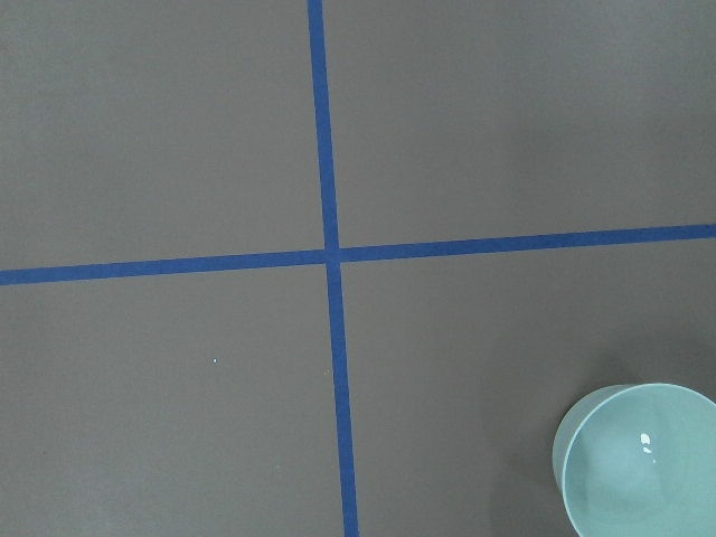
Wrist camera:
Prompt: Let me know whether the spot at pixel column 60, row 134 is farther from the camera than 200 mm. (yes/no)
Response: Yes.

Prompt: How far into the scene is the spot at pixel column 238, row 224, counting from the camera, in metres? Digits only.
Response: 0.366

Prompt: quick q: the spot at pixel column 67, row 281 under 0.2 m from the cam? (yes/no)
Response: No.

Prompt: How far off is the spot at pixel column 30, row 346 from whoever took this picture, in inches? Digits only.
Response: 14.3

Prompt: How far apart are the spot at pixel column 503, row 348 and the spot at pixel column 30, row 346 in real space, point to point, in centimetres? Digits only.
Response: 33.5

